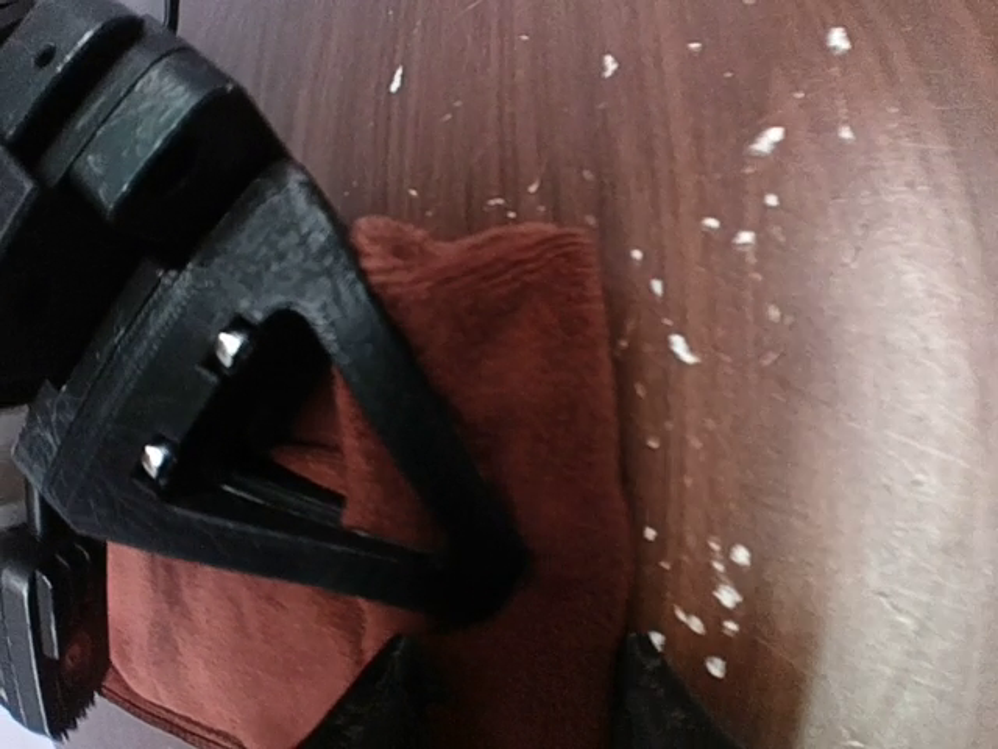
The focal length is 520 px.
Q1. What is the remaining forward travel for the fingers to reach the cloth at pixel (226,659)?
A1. 1.9 cm

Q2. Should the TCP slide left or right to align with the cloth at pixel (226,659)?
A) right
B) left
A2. B)

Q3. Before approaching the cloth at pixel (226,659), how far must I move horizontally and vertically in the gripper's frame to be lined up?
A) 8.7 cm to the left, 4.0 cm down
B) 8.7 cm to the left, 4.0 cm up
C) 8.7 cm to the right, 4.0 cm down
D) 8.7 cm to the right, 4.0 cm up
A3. A)

